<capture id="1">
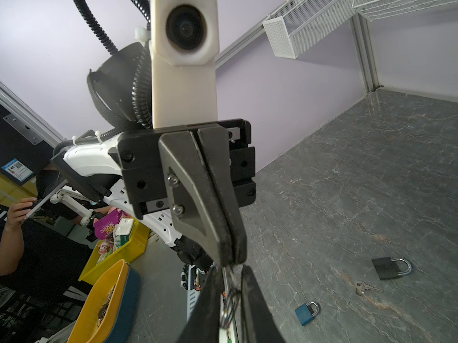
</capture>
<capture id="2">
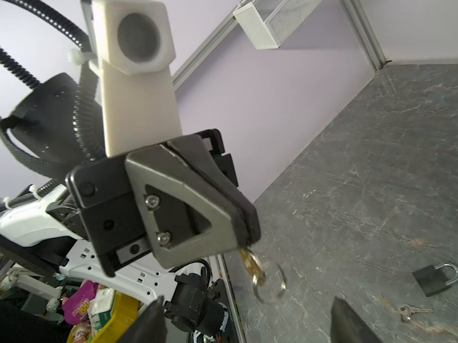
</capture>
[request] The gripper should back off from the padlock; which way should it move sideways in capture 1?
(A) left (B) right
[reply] A
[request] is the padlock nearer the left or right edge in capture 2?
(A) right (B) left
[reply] A
